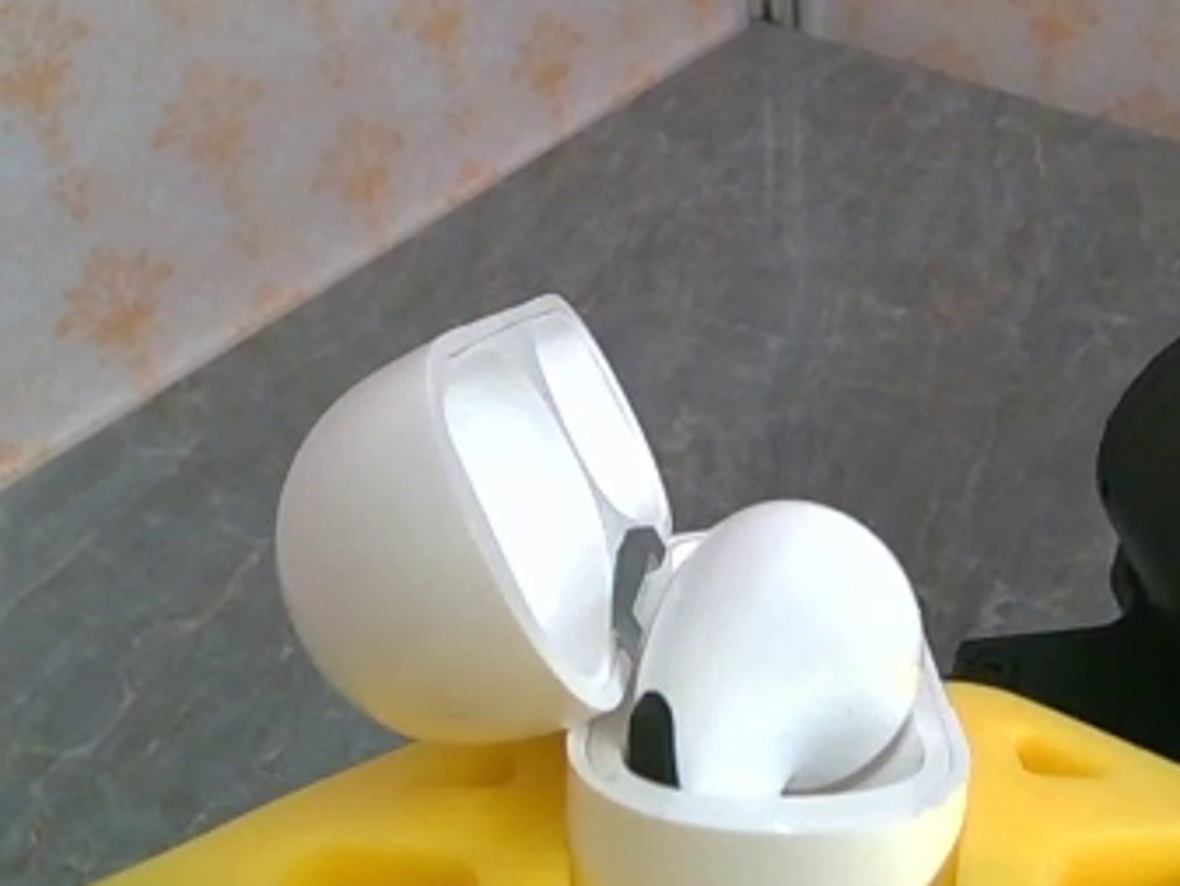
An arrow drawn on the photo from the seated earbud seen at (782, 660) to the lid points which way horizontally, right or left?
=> left
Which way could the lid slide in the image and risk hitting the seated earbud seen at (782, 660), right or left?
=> right
